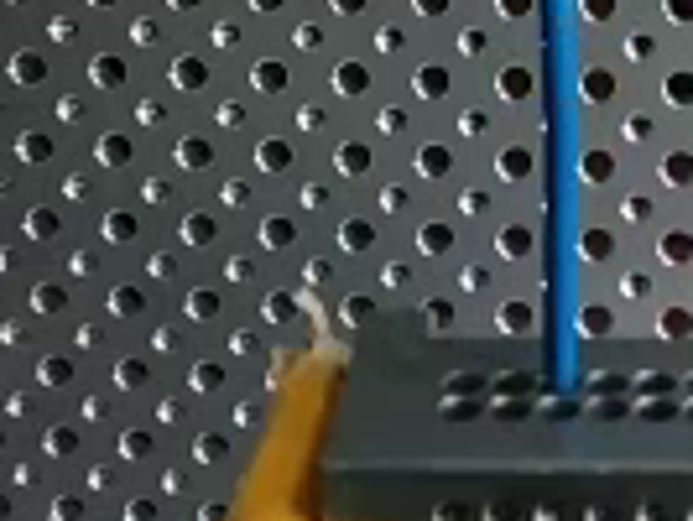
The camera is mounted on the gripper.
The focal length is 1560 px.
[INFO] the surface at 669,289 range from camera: 38 cm
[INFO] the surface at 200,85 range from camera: 40 cm
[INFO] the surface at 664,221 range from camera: 37 cm
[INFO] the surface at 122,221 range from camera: 41 cm
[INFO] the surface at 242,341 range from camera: 41 cm
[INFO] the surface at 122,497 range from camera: 43 cm
